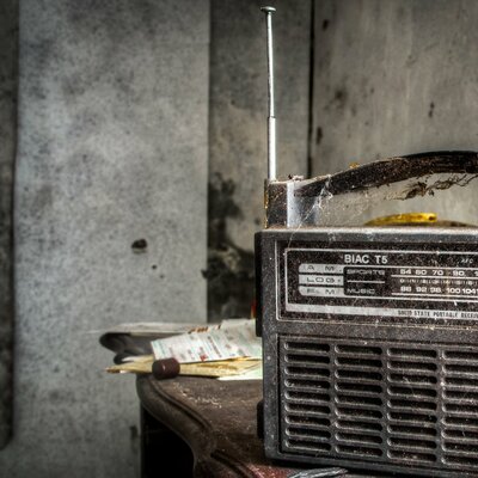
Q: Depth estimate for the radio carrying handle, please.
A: 60.6 cm
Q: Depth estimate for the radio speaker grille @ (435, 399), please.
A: 57.4 cm
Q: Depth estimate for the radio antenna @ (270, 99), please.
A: 62.5 cm
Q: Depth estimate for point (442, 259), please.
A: 57.3 cm
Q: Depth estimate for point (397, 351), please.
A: 58.1 cm
